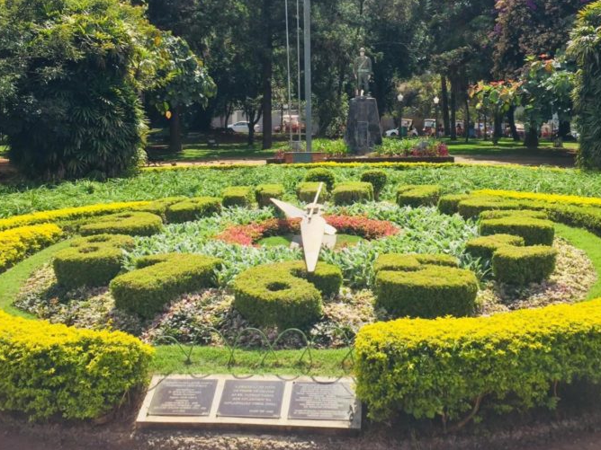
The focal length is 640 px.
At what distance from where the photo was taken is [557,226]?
897cm

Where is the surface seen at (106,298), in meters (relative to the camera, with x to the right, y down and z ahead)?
(-1.99, 0.76, 6.61)

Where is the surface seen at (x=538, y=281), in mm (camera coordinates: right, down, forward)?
(2489, 592, 6667)

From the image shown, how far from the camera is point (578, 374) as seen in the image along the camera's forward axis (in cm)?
422

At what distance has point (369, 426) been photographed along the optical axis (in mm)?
4168

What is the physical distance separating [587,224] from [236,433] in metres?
6.61

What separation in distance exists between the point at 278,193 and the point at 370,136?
11.5 meters

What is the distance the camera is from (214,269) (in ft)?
22.5

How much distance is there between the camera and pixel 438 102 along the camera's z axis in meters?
47.4

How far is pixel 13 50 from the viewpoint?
13.8 m

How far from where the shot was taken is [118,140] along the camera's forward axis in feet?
48.2

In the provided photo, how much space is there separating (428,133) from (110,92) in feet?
111

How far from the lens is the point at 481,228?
8.10 meters

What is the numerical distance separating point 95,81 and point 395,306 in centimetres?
1116

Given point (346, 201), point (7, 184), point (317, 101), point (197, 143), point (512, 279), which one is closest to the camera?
point (512, 279)

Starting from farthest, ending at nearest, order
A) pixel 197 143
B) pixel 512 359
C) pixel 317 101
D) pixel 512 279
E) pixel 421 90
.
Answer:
pixel 421 90 → pixel 197 143 → pixel 317 101 → pixel 512 279 → pixel 512 359

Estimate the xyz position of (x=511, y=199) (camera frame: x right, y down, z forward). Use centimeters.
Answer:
(323, -39, 976)

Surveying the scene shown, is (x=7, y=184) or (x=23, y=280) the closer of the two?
(x=23, y=280)

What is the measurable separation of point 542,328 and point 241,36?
24.5m

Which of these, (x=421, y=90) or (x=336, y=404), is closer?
(x=336, y=404)

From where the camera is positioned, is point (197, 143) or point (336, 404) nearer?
point (336, 404)

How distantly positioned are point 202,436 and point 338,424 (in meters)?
0.88

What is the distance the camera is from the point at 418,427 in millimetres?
4169
